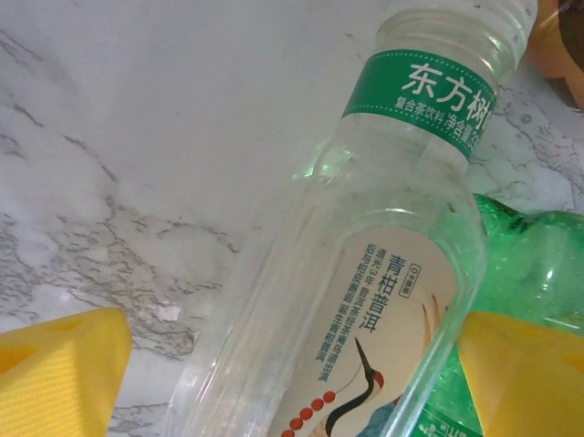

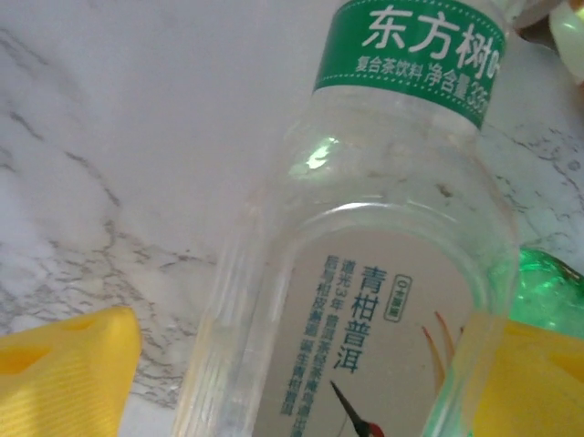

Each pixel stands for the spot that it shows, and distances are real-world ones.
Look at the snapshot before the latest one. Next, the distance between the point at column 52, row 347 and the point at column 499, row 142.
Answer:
~16.6 cm
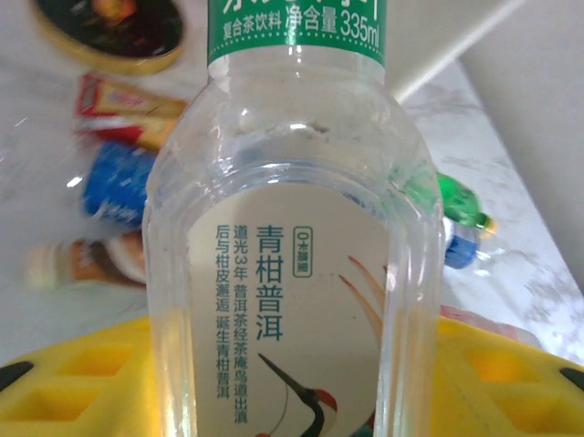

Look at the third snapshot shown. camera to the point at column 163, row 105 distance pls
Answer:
~31.5 cm
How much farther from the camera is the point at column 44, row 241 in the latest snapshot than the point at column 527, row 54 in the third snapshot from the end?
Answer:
14.6 cm
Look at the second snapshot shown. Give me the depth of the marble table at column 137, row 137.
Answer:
~9.9 cm
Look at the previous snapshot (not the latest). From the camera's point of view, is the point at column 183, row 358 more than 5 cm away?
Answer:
Yes
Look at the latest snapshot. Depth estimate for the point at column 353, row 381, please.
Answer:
~5.7 cm
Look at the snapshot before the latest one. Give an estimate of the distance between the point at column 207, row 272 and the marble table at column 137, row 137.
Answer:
~4.5 cm
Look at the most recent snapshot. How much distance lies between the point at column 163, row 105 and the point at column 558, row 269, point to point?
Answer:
~65.6 cm
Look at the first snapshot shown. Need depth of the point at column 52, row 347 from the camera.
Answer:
~7.1 cm
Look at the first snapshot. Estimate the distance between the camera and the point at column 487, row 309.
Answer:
~10.2 cm
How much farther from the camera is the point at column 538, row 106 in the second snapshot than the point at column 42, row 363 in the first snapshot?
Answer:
6.2 cm
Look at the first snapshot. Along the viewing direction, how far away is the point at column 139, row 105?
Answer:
~11.3 cm
